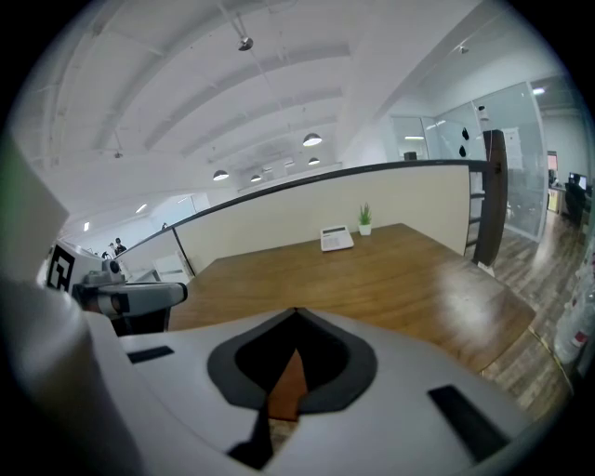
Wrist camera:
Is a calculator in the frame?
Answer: Yes.
